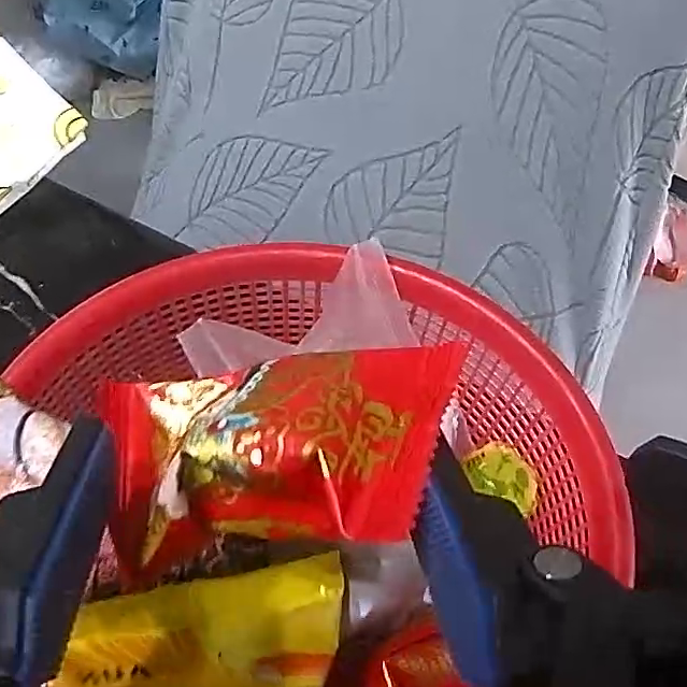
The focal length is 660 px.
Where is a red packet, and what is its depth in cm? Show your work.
Location: (304, 443)
Edge pixels: (276, 360), (304, 539)
Apparent size = √((304 − 276)² + (539 − 360)²) = 181 px
Real size ≈ 3.1 cm
Distance from the camera = focal length × real size ÷ apparent size = 660 × 3.1 ÷ 181 = 11.3 cm
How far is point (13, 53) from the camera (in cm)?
29.8
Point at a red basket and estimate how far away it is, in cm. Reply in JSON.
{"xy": [519, 400], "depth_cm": 17.8}
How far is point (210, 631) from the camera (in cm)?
11.7
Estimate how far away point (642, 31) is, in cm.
33.5
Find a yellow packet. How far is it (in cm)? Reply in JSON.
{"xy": [190, 686], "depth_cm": 10.6}
